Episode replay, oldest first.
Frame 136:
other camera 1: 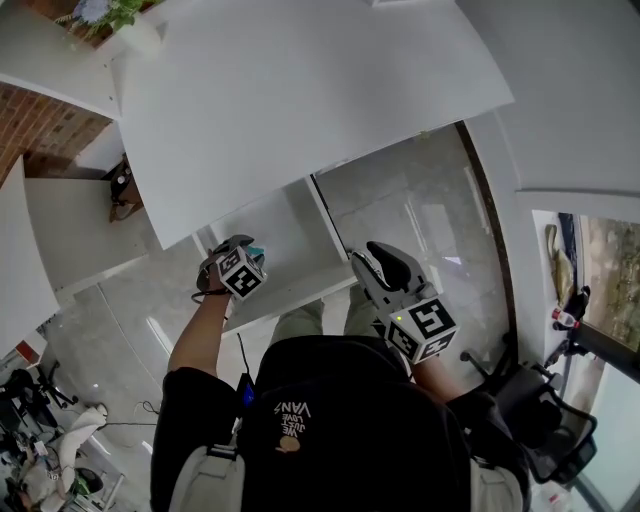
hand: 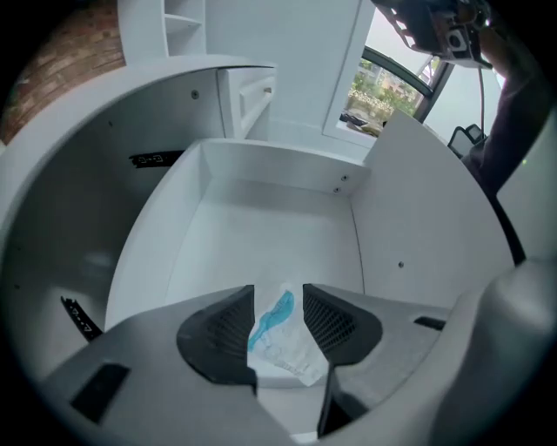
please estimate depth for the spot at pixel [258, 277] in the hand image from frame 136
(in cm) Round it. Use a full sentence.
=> Judging by eye, the spot at pixel [258, 277] in the hand image from frame 136 is 18 cm from the camera.
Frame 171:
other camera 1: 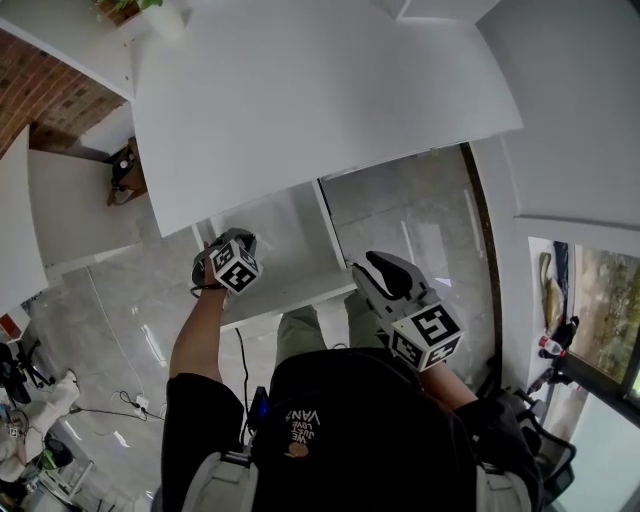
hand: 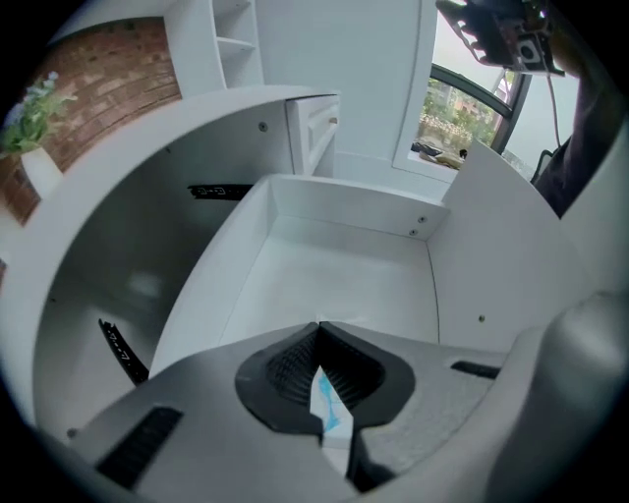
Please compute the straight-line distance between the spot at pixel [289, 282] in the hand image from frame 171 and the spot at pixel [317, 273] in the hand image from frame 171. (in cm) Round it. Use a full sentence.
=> The distance of the spot at pixel [289, 282] in the hand image from frame 171 from the spot at pixel [317, 273] in the hand image from frame 171 is about 4 cm.
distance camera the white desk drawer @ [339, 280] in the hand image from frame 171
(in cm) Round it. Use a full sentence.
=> The white desk drawer @ [339, 280] in the hand image from frame 171 has a depth from the camera of 22 cm.
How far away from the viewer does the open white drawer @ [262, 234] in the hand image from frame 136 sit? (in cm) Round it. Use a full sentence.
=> From the lens, the open white drawer @ [262, 234] in the hand image from frame 136 is about 21 cm away.
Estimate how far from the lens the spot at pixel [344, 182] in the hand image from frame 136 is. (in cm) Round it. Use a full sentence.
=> The camera is separated from the spot at pixel [344, 182] in the hand image from frame 136 by 24 cm.
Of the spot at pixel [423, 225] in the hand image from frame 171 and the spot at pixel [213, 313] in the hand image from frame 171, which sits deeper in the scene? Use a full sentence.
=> Ranking the spot at pixel [423, 225] in the hand image from frame 171 and the spot at pixel [213, 313] in the hand image from frame 171 by depth, the farther comes out as the spot at pixel [423, 225] in the hand image from frame 171.
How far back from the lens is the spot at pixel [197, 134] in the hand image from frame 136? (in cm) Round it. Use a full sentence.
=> Measured from the camera, the spot at pixel [197, 134] in the hand image from frame 136 is 19 cm away.
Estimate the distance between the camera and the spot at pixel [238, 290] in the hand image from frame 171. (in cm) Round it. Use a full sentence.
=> The distance between the lens and the spot at pixel [238, 290] in the hand image from frame 171 is 20 cm.
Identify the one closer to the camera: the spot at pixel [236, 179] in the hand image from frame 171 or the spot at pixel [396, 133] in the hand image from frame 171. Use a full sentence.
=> Comparing the spot at pixel [236, 179] in the hand image from frame 171 with the spot at pixel [396, 133] in the hand image from frame 171, the nearer to the camera is the spot at pixel [236, 179] in the hand image from frame 171.
